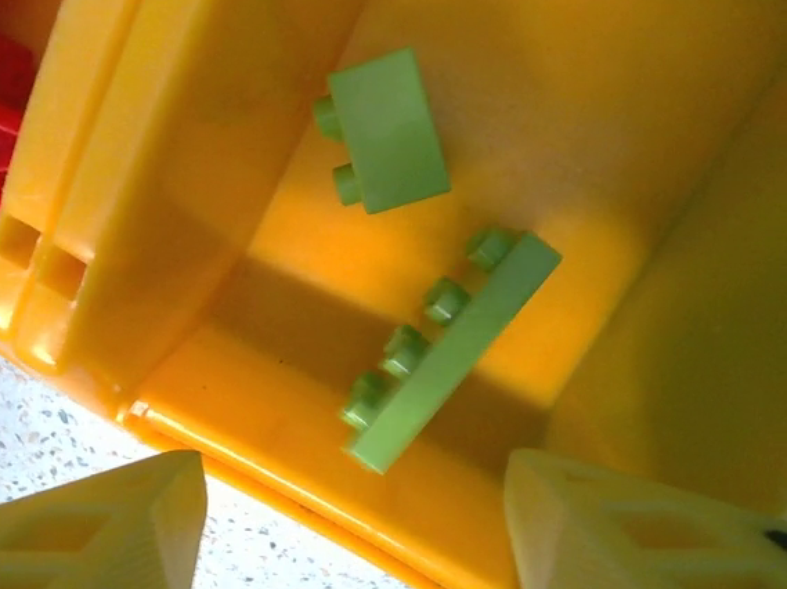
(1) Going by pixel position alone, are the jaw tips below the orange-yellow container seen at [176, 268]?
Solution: Yes.
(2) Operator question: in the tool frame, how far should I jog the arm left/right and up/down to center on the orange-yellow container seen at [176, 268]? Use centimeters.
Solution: 3.7cm left, then 2.3cm up.
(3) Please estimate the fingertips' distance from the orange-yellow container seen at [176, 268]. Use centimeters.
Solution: About 5.6cm.
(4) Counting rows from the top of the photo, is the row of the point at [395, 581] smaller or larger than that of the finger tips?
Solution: Larger.
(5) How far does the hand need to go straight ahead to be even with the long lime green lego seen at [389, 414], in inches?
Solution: About 1.1in.
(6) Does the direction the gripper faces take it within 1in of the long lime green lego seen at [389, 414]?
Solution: Yes.
